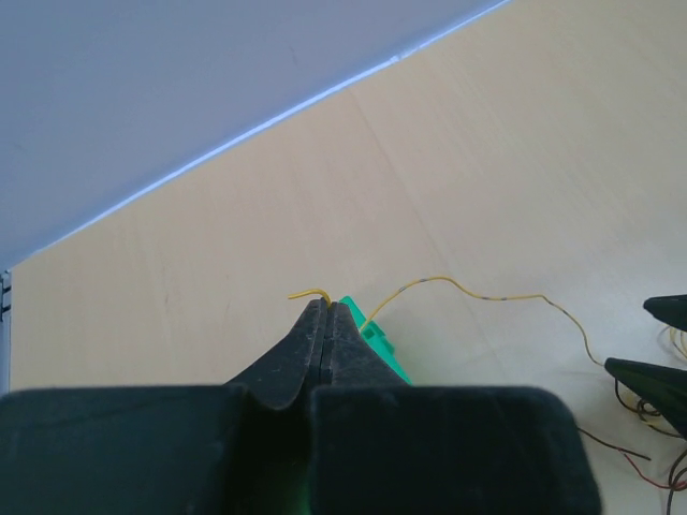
What depth would a depth sensor at the camera report for the spot at 27,271? -> 21.4in
Tell me how far into the scene the spot at 47,186 sits, measured from the camera. -> 19.3in
In terms of distance to the camera, which is greater: the spot at 410,151 or the spot at 599,438? -> the spot at 410,151
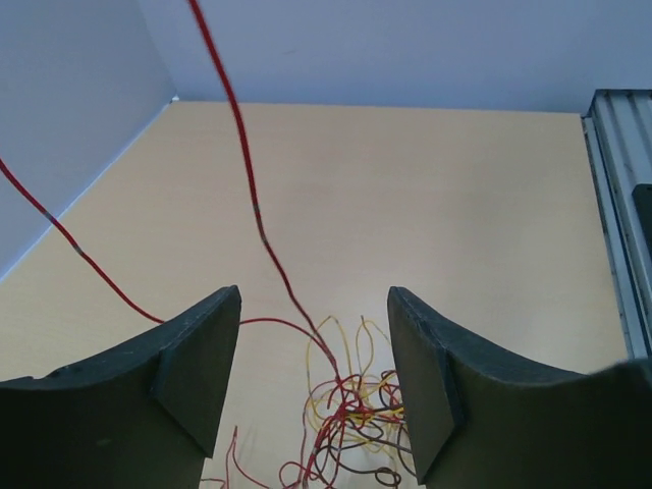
What depth would a depth sensor at the camera report for the spot at 577,17? -> 20.7in
Tell me how far into the scene the spot at 98,414 sits, measured from the camera. -> 2.4in
In terms of distance to the camera, which is greater: the spot at 150,367 or the spot at 324,90? -> the spot at 324,90
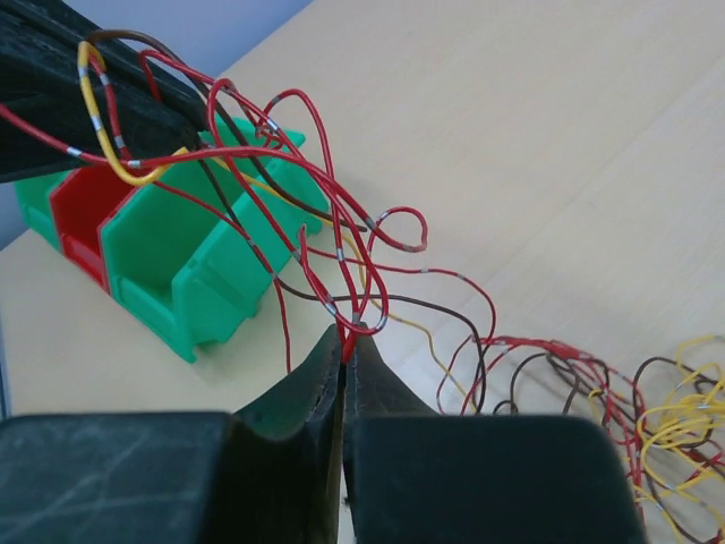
What depth would a depth sensor at the camera report for the spot at 210,279? -> 11.8in
Tell me how far into the scene the spot at 344,296 sits, measured from the camera. -> 13.1in
In terms of distance to the camera, which is greater: the spot at 129,235 or the spot at 312,393? -> the spot at 129,235
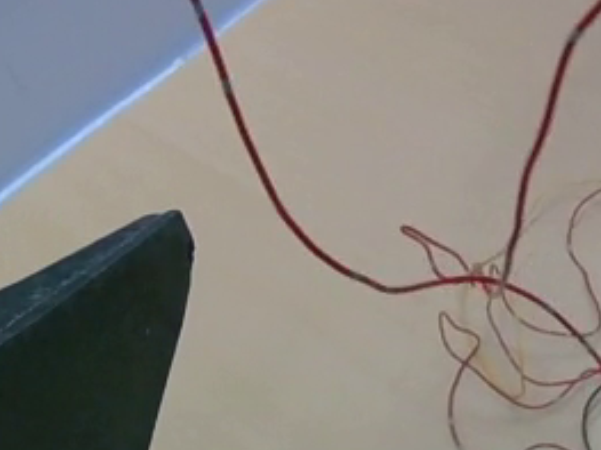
What depth would a depth sensor at the camera report for the spot at 58,316? -> 4.4in
Tell me how far into the scene the spot at 321,362 sits, measured from the camera. -> 19.7in
In terms of distance to the camera, which is greater: the spot at 195,62 or the spot at 154,359? -> the spot at 195,62
